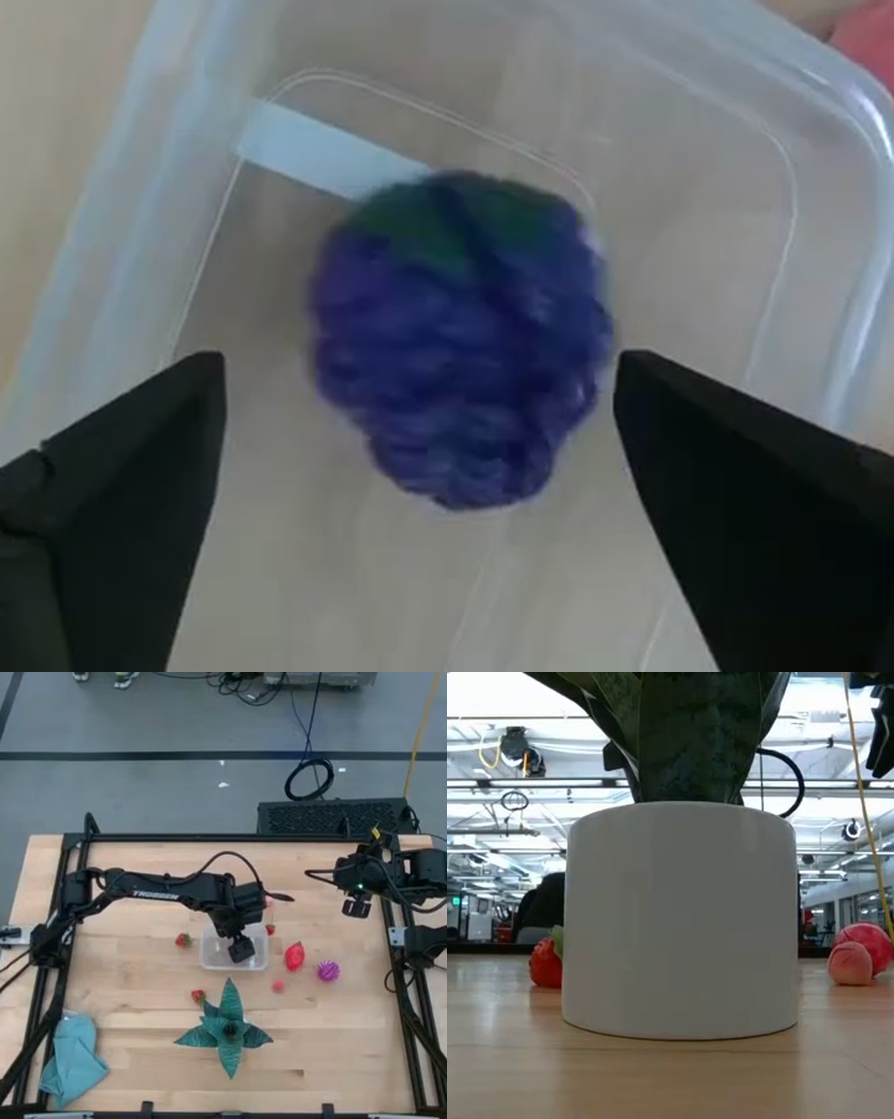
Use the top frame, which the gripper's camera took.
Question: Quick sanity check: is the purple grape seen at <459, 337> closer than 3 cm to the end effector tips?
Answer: yes

